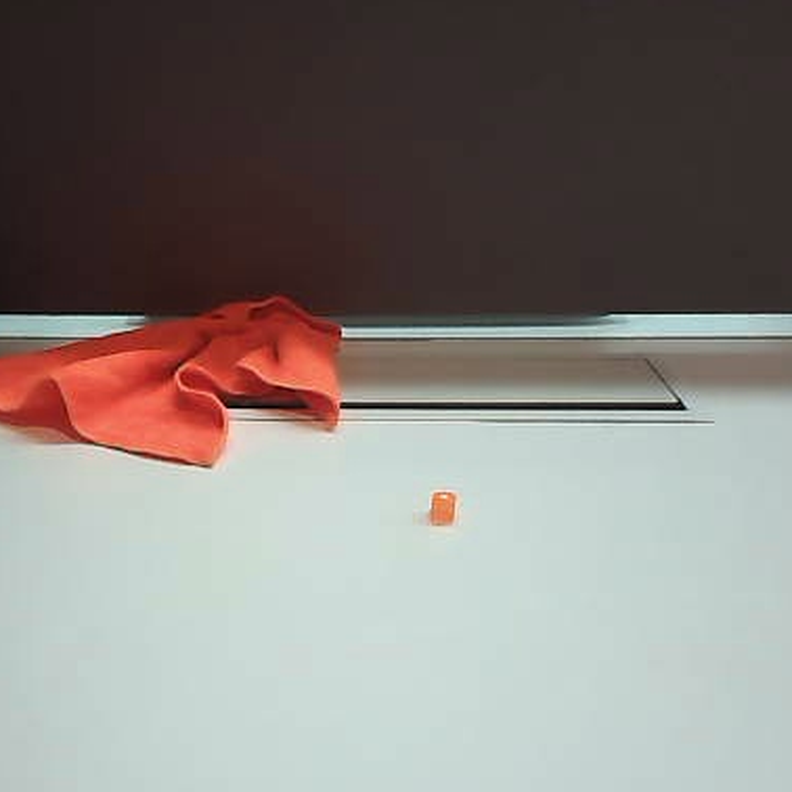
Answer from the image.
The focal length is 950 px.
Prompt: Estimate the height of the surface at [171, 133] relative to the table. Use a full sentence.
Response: Relative to the table, the height of the surface at [171, 133] is 147 mm.

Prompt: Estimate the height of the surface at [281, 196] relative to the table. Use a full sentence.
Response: Relative to the table, the height of the surface at [281, 196] is 106 mm.

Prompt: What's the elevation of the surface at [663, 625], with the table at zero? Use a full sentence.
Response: Measured up from the table, the surface at [663, 625] is at 0 mm.

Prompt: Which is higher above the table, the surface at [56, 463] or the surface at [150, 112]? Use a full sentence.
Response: The one that's higher is the surface at [150, 112].

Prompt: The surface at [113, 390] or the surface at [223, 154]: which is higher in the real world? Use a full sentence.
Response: The one that's higher is the surface at [223, 154].

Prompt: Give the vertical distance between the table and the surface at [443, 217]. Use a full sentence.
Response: The surface at [443, 217] is 91 mm above the table.

